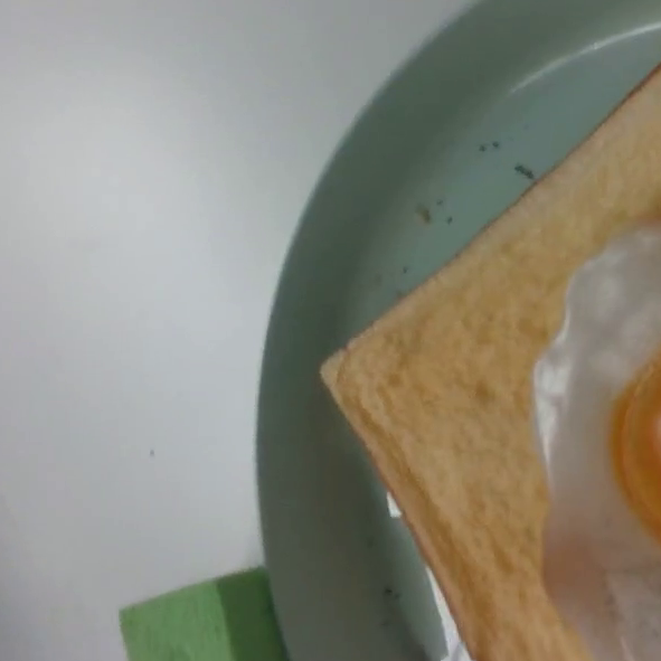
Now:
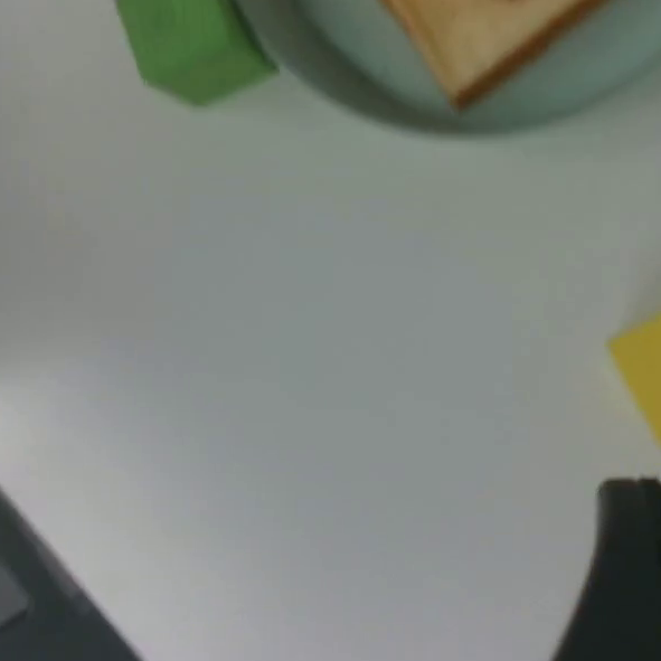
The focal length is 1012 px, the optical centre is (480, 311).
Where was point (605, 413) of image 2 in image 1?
out of view
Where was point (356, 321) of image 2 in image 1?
out of view
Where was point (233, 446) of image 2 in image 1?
out of view
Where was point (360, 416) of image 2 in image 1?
out of view
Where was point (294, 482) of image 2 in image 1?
out of view
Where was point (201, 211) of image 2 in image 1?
out of view
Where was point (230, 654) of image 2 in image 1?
out of view
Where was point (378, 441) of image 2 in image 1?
out of view
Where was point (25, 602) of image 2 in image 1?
out of view
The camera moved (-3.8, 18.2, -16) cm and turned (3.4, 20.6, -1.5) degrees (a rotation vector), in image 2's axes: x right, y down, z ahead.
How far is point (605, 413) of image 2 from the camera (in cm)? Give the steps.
In image 1: out of view, so can't triangulate
Depth by eye ≈ 32.5 cm
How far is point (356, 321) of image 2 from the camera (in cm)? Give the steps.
In image 1: out of view, so can't triangulate
Depth by eye ≈ 34.8 cm
